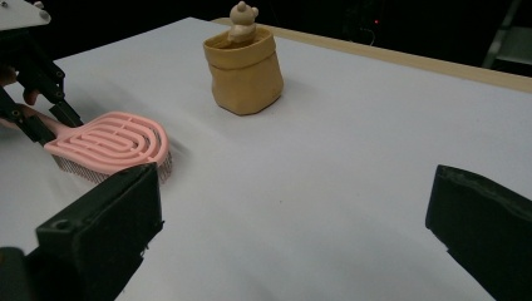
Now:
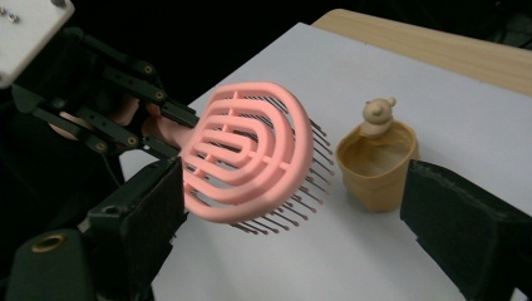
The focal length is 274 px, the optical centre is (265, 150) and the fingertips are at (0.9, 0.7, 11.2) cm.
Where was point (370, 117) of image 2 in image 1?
[236, 14]
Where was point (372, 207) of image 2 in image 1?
[238, 107]
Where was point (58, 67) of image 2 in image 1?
out of view
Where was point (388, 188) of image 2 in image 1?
[250, 72]
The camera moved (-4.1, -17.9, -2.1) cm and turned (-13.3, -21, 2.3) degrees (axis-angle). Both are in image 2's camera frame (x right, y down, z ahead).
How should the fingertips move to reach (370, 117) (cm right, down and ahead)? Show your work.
Match in image 1: (236, 14)
Lens distortion: small
Without the rotation = (236, 14) rotated by (13.3, 21, -2.3) degrees = (334, -84)
Shift in y = -84 - 117 = -201 px
Pixels from centre = -84 - 150 = -234 px
Depth = (focal length * move down - pixels from centre * move ahead) / shift = (274 * (-17.9) - (-234) * (-2.1)) / (-201) = (-4904.6 - 491.4) / (-201) = -5396 / (-201) = 26.8 cm
Right of the camera = (x - centre x) * depth / focal length = (370 - 265) * 26.8 / 274 = 10.3 cm
Down from the camera = (y - centre y) * depth / focal length = (117 - 150) * 26.8 / 274 = -3.2 cm
From the fingertips = (right, down, depth) - fingertips = (10.3, -3.2, 26.8) - (0.9, 0.7, 11.2) = (9.4, -3.9, 15.6) cm
Between the fingers? no
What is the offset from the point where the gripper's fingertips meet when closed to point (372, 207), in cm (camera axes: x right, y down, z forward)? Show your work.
Match in image 1: (238, 107)
Lens distortion: small
Without the rotation = (238, 107) rotated by (13.3, 21, -2.3) degrees = (339, 34)
Shift in y = 34 - 207 = -173 px
Pixels from centre = 34 - 150 = -116 px
Depth = (focal length * move down - pixels from centre * move ahead) / shift = (274 * (-17.9) - (-116) * (-2.1)) / (-173) = (-4904.6 - 243.6) / (-173) = -5148.2 / (-173) = 29.8 cm
Right of the camera = (x - centre x) * depth / focal length = (372 - 265) * 29.8 / 274 = 11.6 cm
Down from the camera = (y - centre y) * depth / focal length = (207 - 150) * 29.8 / 274 = 6.2 cm
From the fingertips = (right, down, depth) - fingertips = (11.6, 6.2, 29.8) - (0.9, 0.7, 11.2) = (10.7, 5.5, 18.6) cm
Between the fingers? no
